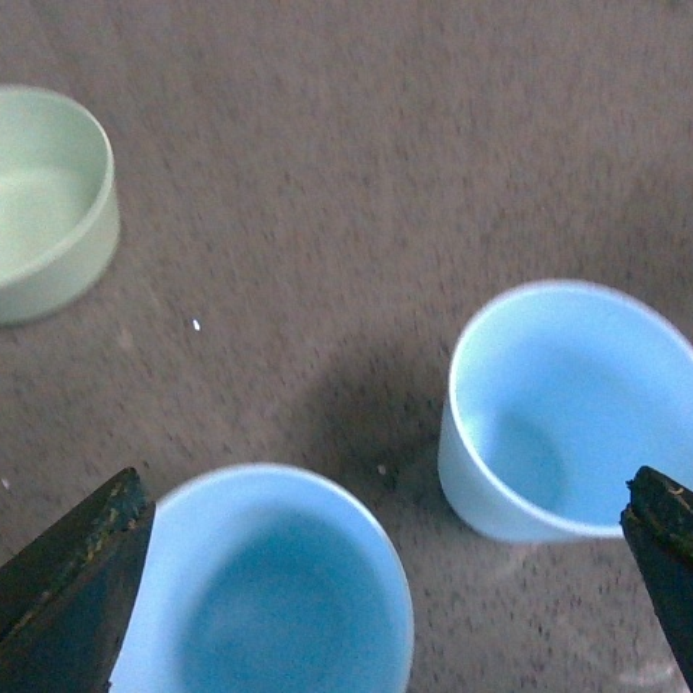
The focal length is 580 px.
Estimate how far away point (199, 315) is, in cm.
27.1
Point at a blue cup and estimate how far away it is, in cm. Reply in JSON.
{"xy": [579, 389], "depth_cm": 21.6}
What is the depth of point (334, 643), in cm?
20.9
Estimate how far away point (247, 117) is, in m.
0.333
